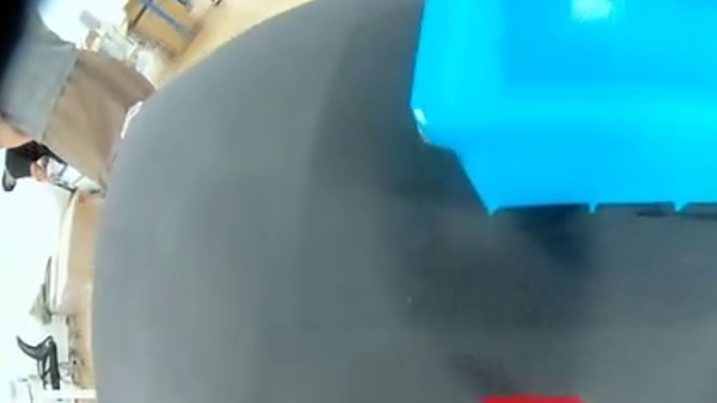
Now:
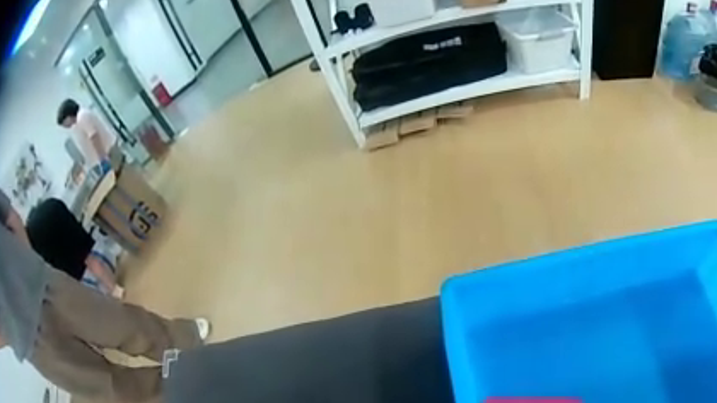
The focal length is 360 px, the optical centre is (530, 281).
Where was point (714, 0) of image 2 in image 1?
out of view
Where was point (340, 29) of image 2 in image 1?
out of view
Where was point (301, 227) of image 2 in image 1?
hidden
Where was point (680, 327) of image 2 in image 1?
out of view
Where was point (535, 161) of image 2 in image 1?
hidden
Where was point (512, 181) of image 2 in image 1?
hidden
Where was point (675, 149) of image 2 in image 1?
out of view
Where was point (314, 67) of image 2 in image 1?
out of view
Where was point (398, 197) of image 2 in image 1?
hidden
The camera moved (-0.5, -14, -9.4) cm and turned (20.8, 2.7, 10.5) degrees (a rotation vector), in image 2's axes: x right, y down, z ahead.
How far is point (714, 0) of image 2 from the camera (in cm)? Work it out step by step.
In image 1: out of view, so can't triangulate
Depth: about 133.5 cm
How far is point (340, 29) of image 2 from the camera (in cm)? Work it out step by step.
In image 1: out of view, so can't triangulate
Depth: about 104.7 cm
